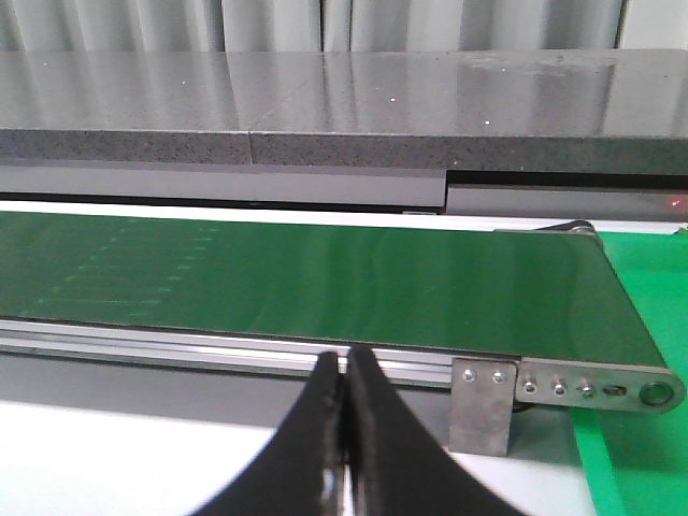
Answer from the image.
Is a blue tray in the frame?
nope
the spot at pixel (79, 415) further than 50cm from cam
nope
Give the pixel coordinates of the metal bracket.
(481, 404)
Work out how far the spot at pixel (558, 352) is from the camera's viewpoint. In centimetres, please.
28.9cm
